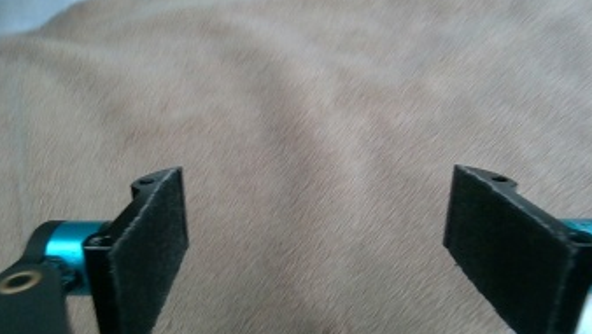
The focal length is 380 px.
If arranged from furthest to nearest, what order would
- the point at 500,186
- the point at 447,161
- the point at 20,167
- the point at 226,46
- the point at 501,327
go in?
1. the point at 226,46
2. the point at 20,167
3. the point at 447,161
4. the point at 501,327
5. the point at 500,186

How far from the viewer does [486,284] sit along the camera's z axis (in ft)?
0.29

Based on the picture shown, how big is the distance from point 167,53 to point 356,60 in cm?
12.6

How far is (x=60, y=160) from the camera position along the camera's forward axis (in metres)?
0.21

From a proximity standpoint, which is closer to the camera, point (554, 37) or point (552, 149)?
point (552, 149)

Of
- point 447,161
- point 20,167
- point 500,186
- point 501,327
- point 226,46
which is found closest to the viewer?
point 500,186

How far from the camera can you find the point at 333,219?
16.4 centimetres

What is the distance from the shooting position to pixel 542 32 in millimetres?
223

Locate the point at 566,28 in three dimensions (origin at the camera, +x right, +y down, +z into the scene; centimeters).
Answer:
(15.1, -7.8, 22.2)

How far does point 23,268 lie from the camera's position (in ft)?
0.20

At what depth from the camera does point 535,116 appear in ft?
0.62

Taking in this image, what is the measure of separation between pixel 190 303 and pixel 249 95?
11.9cm

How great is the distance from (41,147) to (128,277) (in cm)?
19.1

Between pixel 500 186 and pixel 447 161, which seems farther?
pixel 447 161

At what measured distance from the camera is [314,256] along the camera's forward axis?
15.7cm

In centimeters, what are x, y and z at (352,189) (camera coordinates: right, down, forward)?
(2.5, 1.0, 17.1)

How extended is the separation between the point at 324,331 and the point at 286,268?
0.095ft

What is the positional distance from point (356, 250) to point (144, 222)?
0.10 m

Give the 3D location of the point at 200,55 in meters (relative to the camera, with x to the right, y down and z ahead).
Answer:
(-0.063, -0.073, 0.248)

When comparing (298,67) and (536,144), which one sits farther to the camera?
(298,67)

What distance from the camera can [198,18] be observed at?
273 millimetres

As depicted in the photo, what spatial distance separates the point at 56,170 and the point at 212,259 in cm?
11.2

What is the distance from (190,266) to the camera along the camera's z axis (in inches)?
6.34
